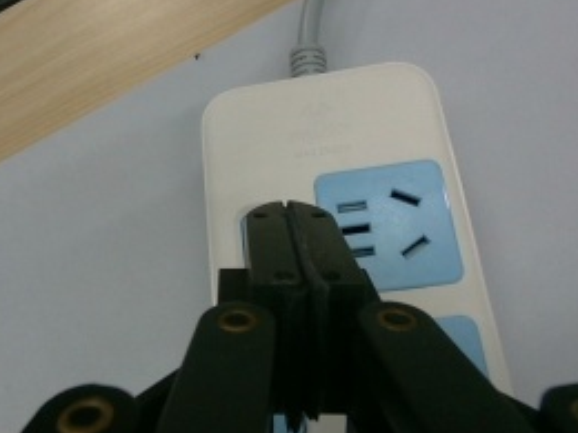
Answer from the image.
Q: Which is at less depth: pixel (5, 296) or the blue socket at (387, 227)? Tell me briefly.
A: The blue socket at (387, 227), by the look of it.
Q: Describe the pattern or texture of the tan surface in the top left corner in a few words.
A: Light wood grain
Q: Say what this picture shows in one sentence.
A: A closed black gripper hovers over a white power strip with blue outlet panels, lying on a pale grey surface next to a light wooden one.
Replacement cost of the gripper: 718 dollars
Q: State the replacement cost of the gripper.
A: 718 dollars
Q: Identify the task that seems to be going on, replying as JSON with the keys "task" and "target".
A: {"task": "positioning a gripper over an object, possibly to press or handle it", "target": "power strip"}
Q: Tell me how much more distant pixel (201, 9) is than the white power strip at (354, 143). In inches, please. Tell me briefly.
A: About 3.3 inches.
